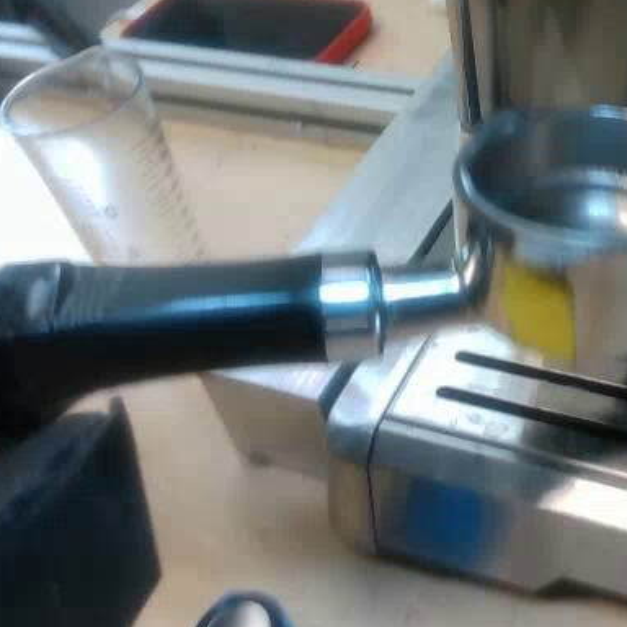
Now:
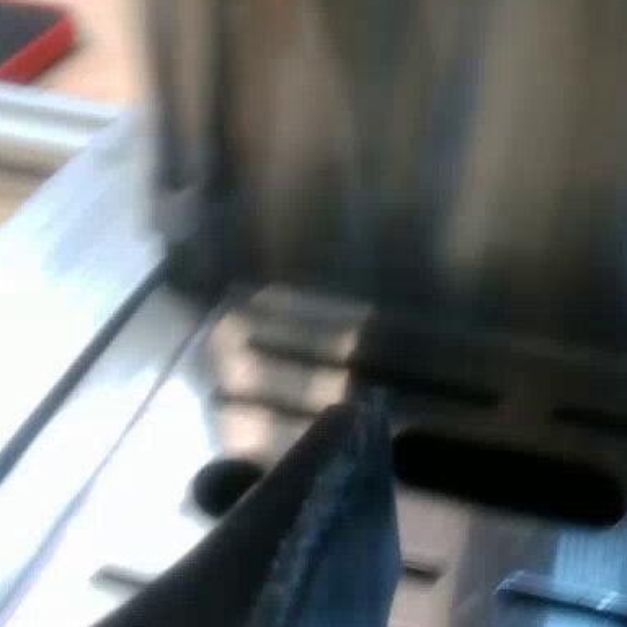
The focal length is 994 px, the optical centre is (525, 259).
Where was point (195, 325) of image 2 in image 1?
hidden
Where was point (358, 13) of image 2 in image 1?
[588, 9]
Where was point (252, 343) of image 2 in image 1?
hidden
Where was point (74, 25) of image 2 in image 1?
[368, 15]
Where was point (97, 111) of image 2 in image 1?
[399, 82]
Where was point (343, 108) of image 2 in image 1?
[580, 71]
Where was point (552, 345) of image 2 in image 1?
out of view
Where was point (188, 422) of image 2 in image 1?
hidden
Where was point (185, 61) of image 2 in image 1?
[481, 50]
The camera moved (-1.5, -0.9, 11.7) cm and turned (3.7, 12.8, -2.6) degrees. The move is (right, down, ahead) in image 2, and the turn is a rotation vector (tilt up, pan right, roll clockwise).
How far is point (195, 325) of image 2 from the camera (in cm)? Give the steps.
In image 1: hidden, so can't triangulate
Depth by eye ≈ 25.6 cm
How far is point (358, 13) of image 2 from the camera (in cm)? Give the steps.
In image 1: (588, 9)
Lens distortion: small
Corrected for the turn = (588, 9) rotated by (-3.7, -12.8, 2.6) degrees = (375, 72)
Shift in y = 72 - 13 = 59 px
Pixels from centre = 72 - 259 = -187 px
Depth = (focal length × move down - pixels from centre × move ahead) / shift = (994 × (-0.9) - (-187) × 11.7) / 59 = (-894.6 - (-2187.9)) / 59 = 1293.3 / 59 = 21.9 cm
